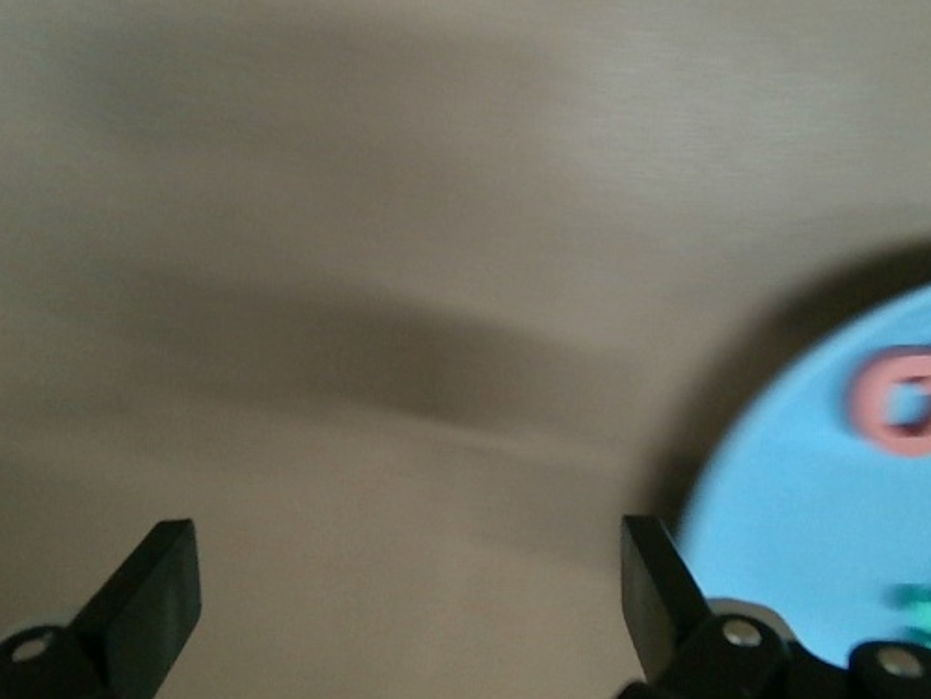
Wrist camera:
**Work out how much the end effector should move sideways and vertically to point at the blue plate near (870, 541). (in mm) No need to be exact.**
right 140 and down 33

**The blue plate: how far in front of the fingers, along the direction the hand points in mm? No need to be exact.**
54

